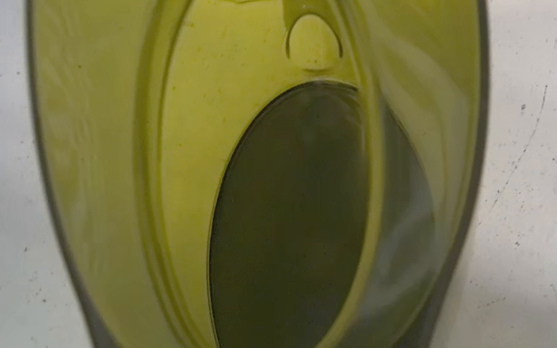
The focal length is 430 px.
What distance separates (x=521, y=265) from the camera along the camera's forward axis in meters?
0.18

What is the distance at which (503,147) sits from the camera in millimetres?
208

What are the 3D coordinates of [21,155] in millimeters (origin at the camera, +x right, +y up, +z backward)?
(-131, 6, -244)

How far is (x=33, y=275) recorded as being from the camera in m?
0.21

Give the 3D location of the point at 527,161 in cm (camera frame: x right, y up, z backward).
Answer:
(12.2, 0.5, -20.4)

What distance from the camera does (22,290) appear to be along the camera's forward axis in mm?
212

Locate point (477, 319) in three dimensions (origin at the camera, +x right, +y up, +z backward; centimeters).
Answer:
(8.9, -6.0, -17.7)

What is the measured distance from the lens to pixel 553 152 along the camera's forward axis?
0.20 meters

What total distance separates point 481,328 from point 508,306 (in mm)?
16

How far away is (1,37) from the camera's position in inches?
10.86

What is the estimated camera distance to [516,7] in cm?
23.9

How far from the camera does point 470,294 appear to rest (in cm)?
18.2

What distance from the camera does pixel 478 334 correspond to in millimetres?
174
